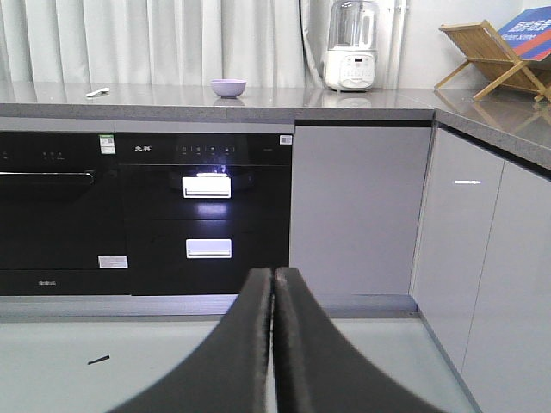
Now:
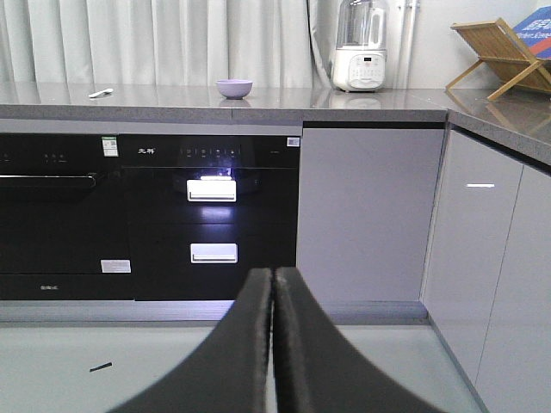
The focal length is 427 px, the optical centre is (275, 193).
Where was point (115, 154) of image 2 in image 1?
[112, 151]
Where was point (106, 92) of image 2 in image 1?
[103, 91]
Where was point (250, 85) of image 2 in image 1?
[243, 85]
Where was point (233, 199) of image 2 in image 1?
[228, 195]
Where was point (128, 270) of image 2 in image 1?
[125, 265]
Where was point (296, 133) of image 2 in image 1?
[289, 131]
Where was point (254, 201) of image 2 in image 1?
[248, 198]
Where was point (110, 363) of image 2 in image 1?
[108, 356]
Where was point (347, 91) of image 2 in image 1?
[338, 91]
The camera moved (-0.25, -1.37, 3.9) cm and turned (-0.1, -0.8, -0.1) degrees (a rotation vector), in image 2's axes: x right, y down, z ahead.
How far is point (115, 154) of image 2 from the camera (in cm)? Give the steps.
In image 1: (112, 151)
Lens distortion: small
With the camera's turn undone = (112, 151) rotated by (0.1, 0.8, 0.1) degrees = (119, 150)
Disparity in x = 119 − 115 = 4 px, too small to triangulate
Depth by eye ≈ 134.5 cm
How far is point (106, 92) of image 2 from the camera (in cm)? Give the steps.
In image 1: (103, 91)
Lens distortion: small
With the camera's turn undone = (103, 91) rotated by (0.1, 0.8, 0.1) degrees = (110, 90)
Disparity in x = 110 − 106 = 4 px, too small to triangulate
Depth by eye ≈ 157.0 cm
